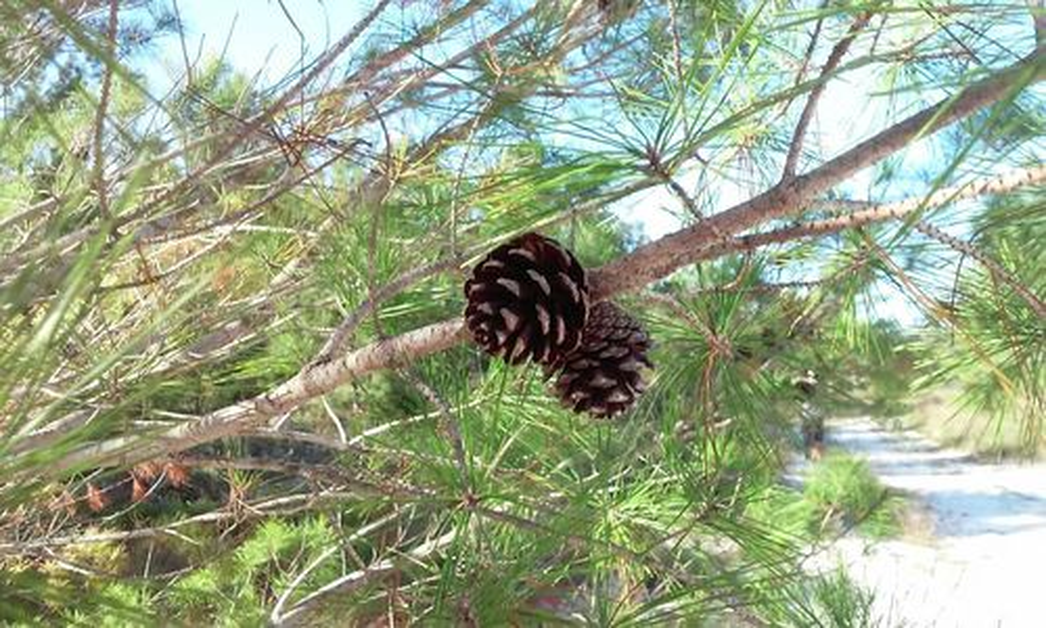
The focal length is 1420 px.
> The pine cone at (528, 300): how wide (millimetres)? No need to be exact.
66 millimeters
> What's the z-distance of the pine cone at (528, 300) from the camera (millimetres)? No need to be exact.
736 millimeters
